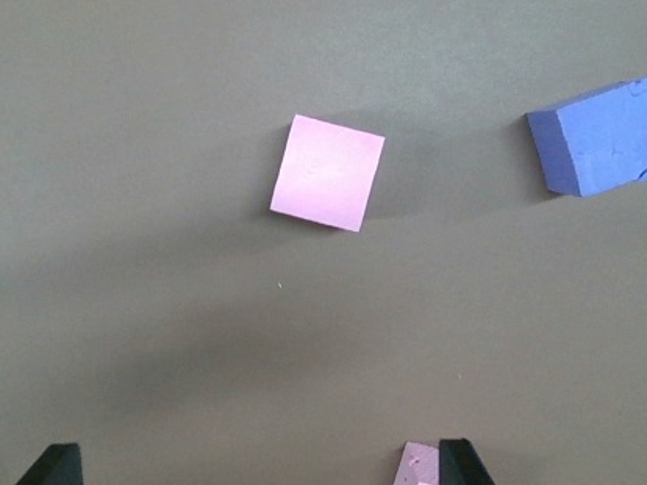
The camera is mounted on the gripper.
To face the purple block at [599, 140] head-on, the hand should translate 198 mm to the right and 89 mm up.
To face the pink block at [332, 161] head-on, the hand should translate 32 mm to the right and 75 mm up.
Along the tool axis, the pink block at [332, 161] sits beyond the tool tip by 227 mm.
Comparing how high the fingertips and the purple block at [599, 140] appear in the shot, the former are lower.
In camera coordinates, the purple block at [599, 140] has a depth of 374 mm.
